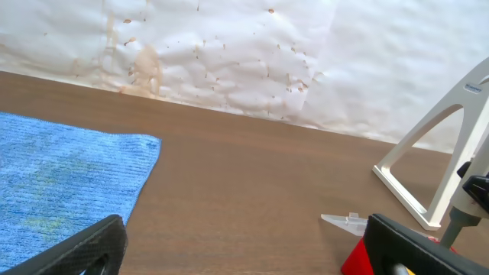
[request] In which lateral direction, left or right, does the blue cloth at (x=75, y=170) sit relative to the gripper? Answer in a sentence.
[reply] Horizontally, the blue cloth at (x=75, y=170) is offset from the gripper to the left.
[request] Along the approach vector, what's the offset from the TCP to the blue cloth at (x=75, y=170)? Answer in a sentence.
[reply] The approach-axis offset between the TCP and the blue cloth at (x=75, y=170) is 7.4 in.
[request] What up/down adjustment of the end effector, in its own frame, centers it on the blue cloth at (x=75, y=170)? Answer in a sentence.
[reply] For the arm to point straight at the blue cloth at (x=75, y=170), its up/down shift in gripper coordinates is 4.3 in down.
